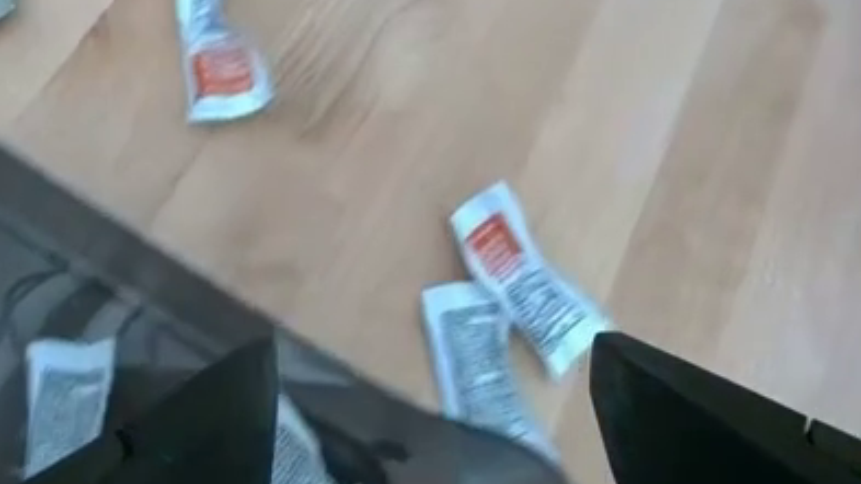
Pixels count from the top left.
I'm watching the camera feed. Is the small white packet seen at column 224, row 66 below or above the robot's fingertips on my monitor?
above
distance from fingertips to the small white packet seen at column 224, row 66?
0.139 meters
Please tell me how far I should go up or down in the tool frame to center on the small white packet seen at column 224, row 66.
up by 0.030 meters
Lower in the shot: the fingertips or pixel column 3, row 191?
the fingertips
